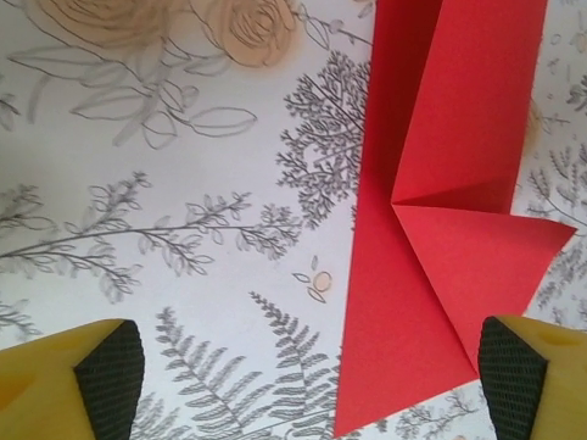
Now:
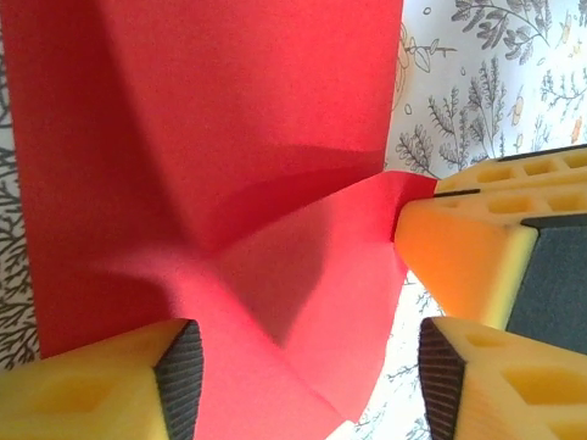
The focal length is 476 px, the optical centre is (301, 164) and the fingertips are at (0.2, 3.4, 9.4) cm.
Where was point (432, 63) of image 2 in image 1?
[553, 129]
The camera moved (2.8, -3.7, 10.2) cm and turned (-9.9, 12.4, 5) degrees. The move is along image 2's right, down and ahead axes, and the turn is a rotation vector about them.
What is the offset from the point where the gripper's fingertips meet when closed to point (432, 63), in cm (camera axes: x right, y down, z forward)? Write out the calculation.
Same point in image 1: (553, 129)
Lens distortion: small
Without the rotation = (553, 129) rotated by (9.9, -12.4, -5) degrees = (431, 34)
Disparity in y = 34 - 63 = -29 px
Pixels from centre = 34 - 164 = -130 px
Depth = (focal length * move down - pixels from centre * move ahead) / disparity = (476 * (-3.7) - (-130) * 10.2) / (-29) = (-1761.2 - (-1326)) / (-29) = -435.2 / (-29) = 15.0 cm
Right of the camera = (x - centre x) * depth / focal length = (432 - 301) * 15.0 / 476 = 4.1 cm
Down from the camera = (y - centre y) * depth / focal length = (63 - 164) * 15.0 / 476 = -3.2 cm
From the fingertips = (right, down, depth) - fingertips = (4.1, -3.2, 15.0) - (0.2, 3.4, 9.4) = (3.9, -6.6, 5.6) cm
Would closing now pinch that exact spot? no
